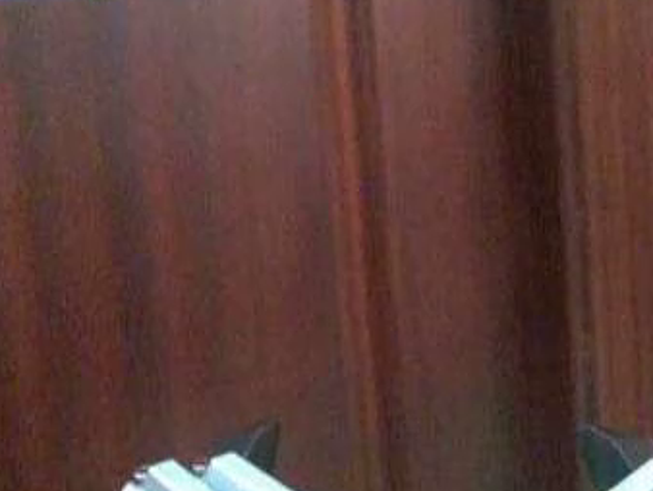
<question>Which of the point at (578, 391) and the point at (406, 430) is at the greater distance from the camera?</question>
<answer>the point at (406, 430)</answer>
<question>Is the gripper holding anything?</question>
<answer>No, nothing is visible between its jaws.</answer>
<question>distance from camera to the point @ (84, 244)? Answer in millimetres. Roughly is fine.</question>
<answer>roughly 549 millimeters</answer>
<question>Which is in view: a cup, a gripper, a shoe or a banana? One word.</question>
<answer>Gripper</answer>
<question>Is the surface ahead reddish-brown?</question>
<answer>Yes, it is.</answer>
